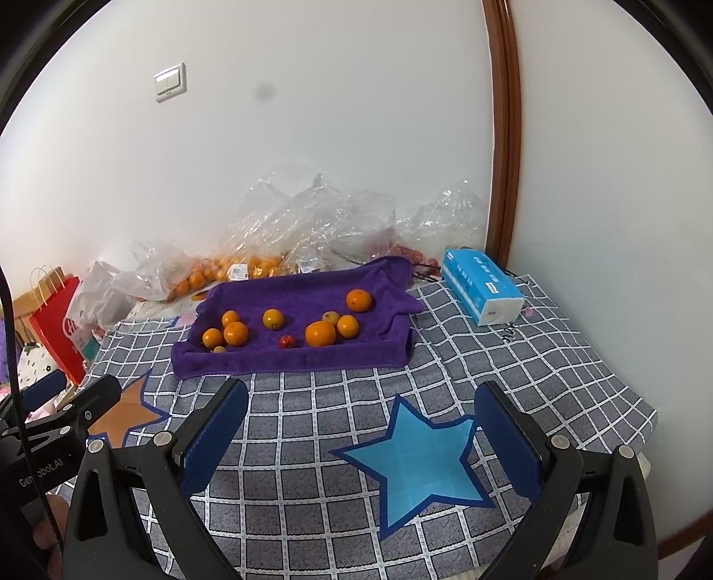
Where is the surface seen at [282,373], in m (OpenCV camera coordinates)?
(-0.108, 0.095, 0.360)

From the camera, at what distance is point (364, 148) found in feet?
1.778

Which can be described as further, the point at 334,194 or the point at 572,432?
the point at 334,194

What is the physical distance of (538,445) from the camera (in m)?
0.061

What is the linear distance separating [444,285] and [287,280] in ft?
0.964

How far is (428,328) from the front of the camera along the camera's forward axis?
424 mm

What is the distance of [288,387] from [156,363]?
0.847ft

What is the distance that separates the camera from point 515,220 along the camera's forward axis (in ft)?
1.991

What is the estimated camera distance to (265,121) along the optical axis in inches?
18.66

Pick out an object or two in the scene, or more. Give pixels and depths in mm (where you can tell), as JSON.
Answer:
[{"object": "red paper bag", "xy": [56, 321]}, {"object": "blue tissue pack", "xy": [484, 286], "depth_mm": 399}, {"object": "orange star", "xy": [125, 413]}, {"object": "blue star", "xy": [415, 464], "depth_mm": 244}, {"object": "small red fruit", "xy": [286, 341], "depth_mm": 385}]

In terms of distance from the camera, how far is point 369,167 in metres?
0.568

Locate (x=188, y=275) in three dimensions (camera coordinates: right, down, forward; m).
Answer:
(-0.399, -0.067, 0.546)

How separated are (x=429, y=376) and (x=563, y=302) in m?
0.384

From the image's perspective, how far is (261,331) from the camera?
0.431 m

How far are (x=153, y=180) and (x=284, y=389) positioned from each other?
60.3 cm

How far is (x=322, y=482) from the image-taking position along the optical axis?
0.758 feet

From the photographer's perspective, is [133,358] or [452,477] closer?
[452,477]

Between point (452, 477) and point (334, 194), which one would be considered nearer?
point (452, 477)
